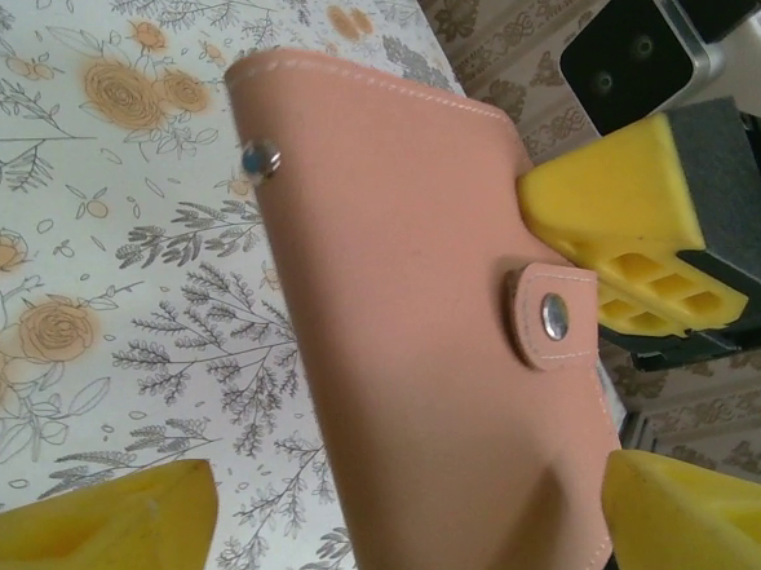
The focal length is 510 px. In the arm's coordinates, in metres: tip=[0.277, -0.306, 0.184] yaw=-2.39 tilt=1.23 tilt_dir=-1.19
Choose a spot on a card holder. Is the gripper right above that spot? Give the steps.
Card holder: at (421, 335)
Where the gripper would land: (409, 479)
Gap right in the picture ~ -0.017 m, after correcting for the viewing angle (in raw pixels, the point is right of the landing spot)
Gap up in the picture ~ 0.015 m
Picture right, in the arm's axes = (cos(yaw), sin(yaw)) = (cos(-2.39), sin(-2.39)) = (-0.731, -0.683)
Picture up, in the arm's axes = (-sin(yaw), cos(yaw)) = (0.683, -0.731)
Move = gap right * picture right + gap up * picture up = -0.017 * (-0.731, -0.683) + 0.015 * (0.683, -0.731) = (0.023, 0.001) m
New position = tip + move = (0.277, -0.306) + (0.023, 0.001) = (0.300, -0.305) m
Length of the move = sqrt(0.023**2 + 0.001**2) = 0.023 m
Lined up (within 0.02 m)? 0.023 >= 0.02, so no
